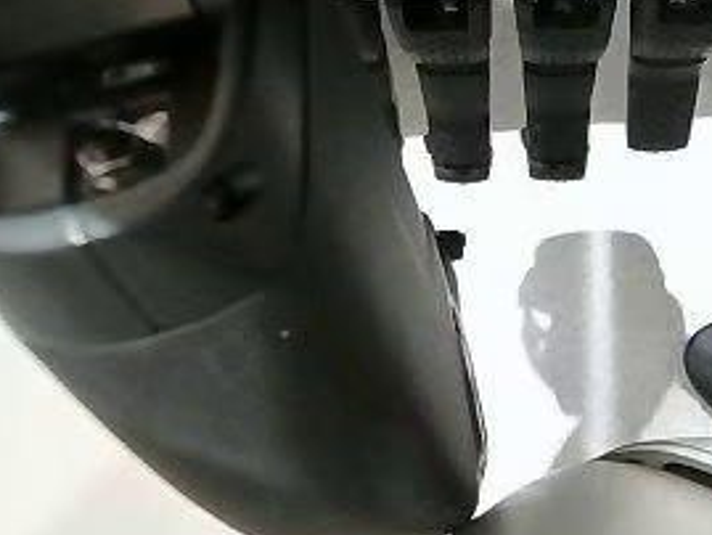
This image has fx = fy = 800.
Could you check if the point at (x=676, y=25) is closer to the camera than 0.17 m? Yes or no? Answer: Yes.
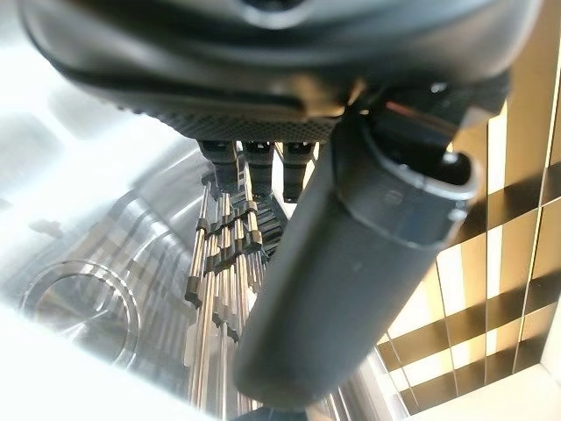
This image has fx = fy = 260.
Could you check if the point at (x=173, y=122) is closer to the camera than 0.03 m? Yes or no? Answer: No.
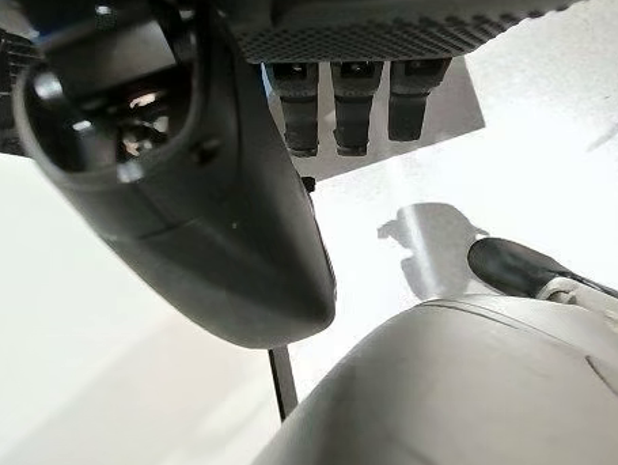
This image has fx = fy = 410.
Could you check if the point at (x=375, y=374) is closer to the camera than 0.14 m? Yes or no? Answer: Yes.
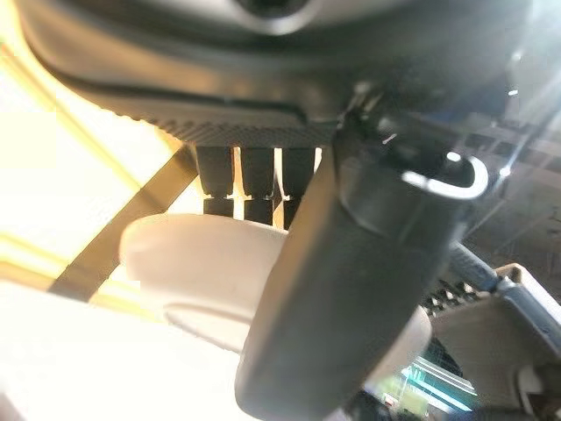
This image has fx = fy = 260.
Could you check if the point at (x=354, y=251) is closer to the camera than 0.08 m? Yes or no? Answer: Yes.
